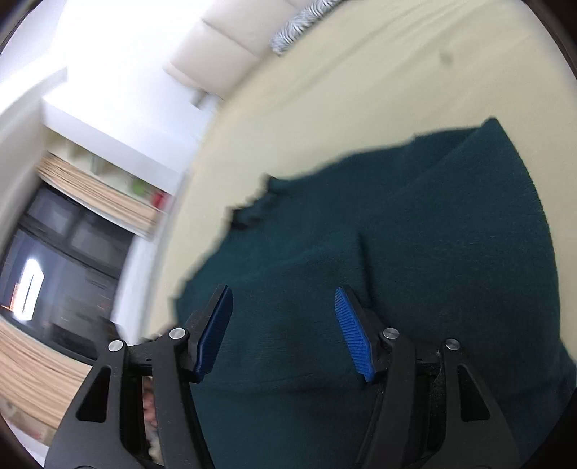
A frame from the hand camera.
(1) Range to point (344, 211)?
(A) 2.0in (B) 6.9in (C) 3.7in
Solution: B
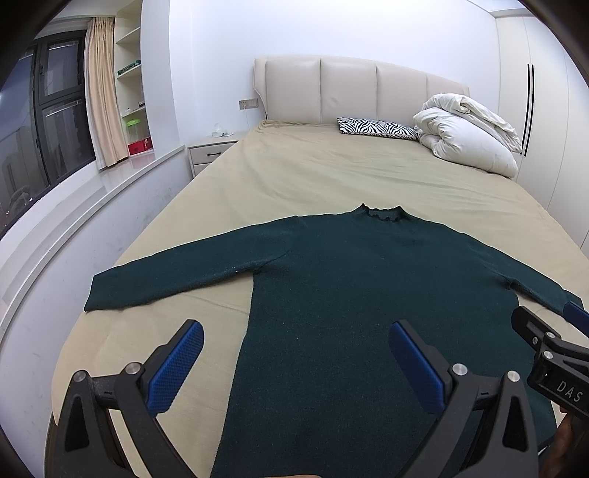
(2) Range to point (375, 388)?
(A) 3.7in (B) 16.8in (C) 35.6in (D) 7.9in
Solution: D
